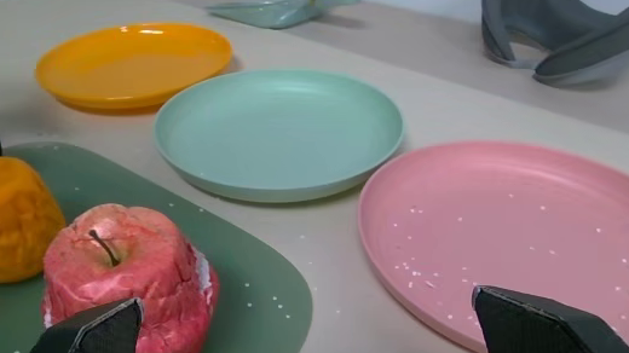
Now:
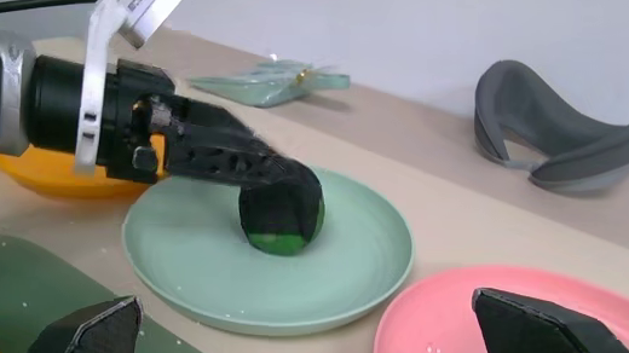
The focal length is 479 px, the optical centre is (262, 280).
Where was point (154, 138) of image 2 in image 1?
moved
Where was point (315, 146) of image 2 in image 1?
[326, 59]
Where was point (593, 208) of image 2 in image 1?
[590, 99]
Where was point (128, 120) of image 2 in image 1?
moved
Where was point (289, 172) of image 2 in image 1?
moved
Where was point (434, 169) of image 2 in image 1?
[439, 73]
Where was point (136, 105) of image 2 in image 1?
moved
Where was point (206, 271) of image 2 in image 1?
[224, 160]
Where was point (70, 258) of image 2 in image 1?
[111, 155]
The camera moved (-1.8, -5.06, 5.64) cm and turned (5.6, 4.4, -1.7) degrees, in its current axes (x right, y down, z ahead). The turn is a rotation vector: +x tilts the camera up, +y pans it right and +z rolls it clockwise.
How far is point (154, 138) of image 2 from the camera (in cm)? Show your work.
Match in image 1: it moved, so can't triangulate
Estimated depth ≈ 25.7 cm
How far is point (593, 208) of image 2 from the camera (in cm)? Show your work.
Match in image 1: (590, 99)
Lens distortion: small
Corrected for the turn = (590, 99) rotated by (-5.6, -4.4, 1.7) degrees = (534, 166)
Disparity in x = 534 - 593 = -59 px
Pixels from centre = 534 - 262 = 272 px
Depth = (focal length · move right - pixels from centre · move ahead) / disparity = (479 · (-1.8) - 272 · 5.64) / (-59) = (-862.2 - 1534.08) / (-59) = -2396.28 / (-59) = 40.6 cm
